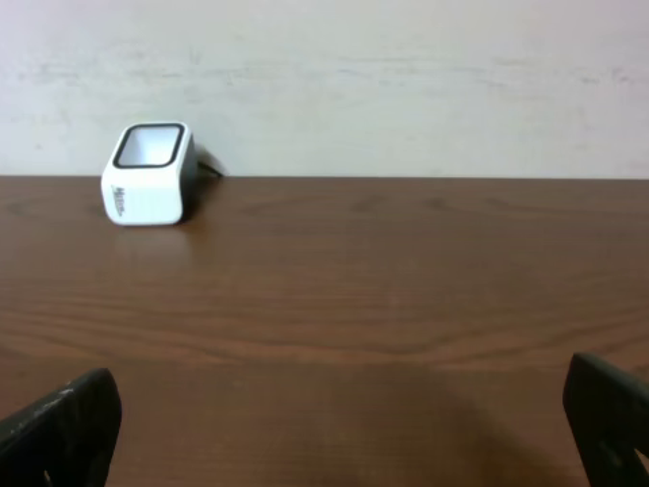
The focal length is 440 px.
- Give me the range from the camera to the barcode scanner at column 149, row 172.
(A) 247 mm
(B) 483 mm
- (B) 483 mm
- How far is it from the barcode scanner at column 149, row 172 over to point column 495, row 131?
(A) 237 mm
(B) 774 mm
(C) 131 mm
(D) 428 mm
- (D) 428 mm
- How far apart are point column 444, row 256 and point column 181, row 334 in real space, point to point?
(A) 255 mm
(B) 466 mm
(C) 140 mm
- (A) 255 mm
- Checking: how far is point column 613, row 402 from my camera right now?
(A) 170 mm
(B) 78 mm
- (B) 78 mm
